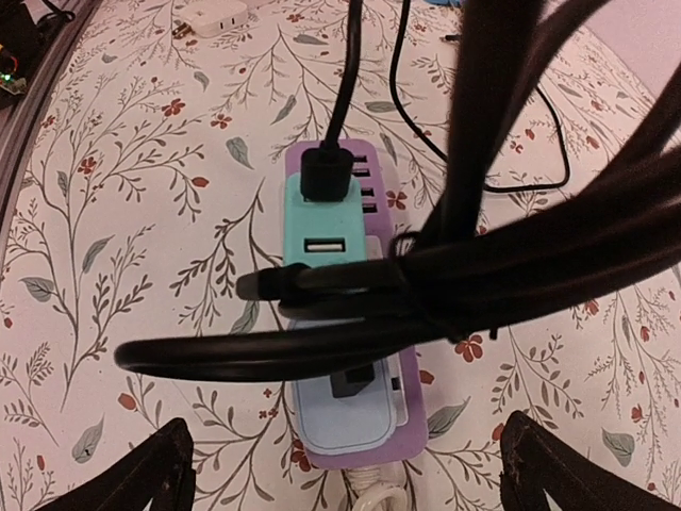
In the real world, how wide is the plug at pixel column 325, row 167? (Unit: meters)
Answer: 0.014 m
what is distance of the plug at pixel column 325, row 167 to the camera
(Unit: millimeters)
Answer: 102 mm
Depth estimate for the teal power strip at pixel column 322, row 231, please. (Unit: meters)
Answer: 0.110 m
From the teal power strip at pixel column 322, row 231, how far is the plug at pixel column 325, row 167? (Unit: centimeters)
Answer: 2.0 cm
